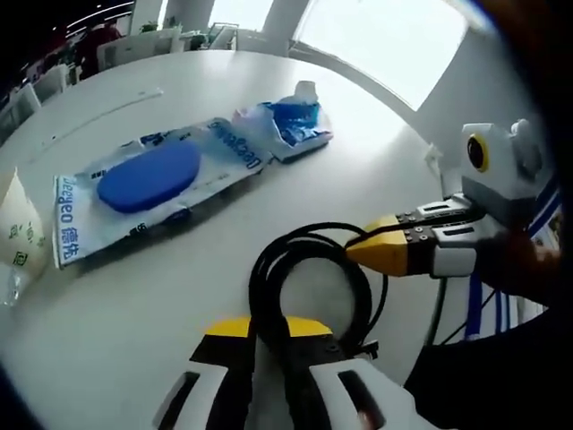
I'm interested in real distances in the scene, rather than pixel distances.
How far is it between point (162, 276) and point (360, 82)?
90.63 inches

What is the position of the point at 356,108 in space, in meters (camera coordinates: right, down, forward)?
(0.228, -0.339, 0.430)

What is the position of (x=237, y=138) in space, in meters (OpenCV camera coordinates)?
(-0.043, -0.097, 0.188)

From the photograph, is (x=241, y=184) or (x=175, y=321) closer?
(x=175, y=321)

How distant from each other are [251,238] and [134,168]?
0.441 feet

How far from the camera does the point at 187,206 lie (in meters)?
0.133

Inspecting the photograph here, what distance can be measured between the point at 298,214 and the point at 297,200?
0.017 meters

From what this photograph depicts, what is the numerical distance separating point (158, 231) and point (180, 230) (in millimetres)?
20

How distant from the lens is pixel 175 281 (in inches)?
4.82

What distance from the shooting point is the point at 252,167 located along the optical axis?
0.574ft

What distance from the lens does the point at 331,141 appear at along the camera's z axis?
0.883ft

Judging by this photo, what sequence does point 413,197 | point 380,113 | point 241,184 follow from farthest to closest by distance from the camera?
point 380,113
point 413,197
point 241,184

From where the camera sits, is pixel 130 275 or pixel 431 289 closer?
pixel 130 275

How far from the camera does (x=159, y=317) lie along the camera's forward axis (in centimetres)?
10.7

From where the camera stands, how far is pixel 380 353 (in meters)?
0.132

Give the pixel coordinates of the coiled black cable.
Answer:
[309,279]

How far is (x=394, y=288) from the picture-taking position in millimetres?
171

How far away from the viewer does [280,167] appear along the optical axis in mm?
206
